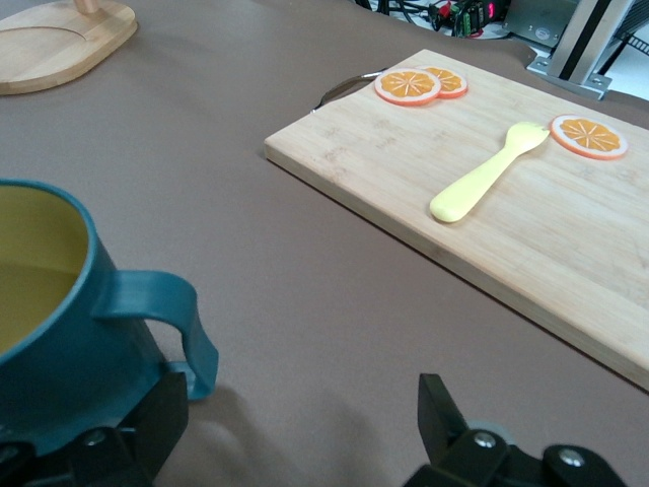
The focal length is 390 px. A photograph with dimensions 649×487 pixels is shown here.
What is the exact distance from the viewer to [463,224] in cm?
24.8

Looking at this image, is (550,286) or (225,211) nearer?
(550,286)

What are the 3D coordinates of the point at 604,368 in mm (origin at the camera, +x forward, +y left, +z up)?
(205, -146, -64)

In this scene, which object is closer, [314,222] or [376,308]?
[376,308]

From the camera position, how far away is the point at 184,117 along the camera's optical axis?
0.34m

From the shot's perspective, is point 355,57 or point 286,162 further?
point 355,57

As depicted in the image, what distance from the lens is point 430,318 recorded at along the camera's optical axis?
0.22 meters

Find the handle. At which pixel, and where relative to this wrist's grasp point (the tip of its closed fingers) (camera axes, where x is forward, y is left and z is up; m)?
[167, 315], offset (-0.041, 0.040, 0.041)

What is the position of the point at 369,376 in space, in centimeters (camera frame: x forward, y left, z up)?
(19.7, -2.1, -6.5)

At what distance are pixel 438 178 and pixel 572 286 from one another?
109mm

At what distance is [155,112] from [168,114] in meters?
0.01

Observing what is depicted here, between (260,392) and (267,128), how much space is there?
0.743 feet

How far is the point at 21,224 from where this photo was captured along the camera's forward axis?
153mm

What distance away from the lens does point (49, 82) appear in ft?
1.18

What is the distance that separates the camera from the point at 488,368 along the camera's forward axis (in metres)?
0.20

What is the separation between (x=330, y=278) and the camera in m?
0.24

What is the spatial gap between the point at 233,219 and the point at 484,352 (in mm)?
173

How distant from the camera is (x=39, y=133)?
318mm
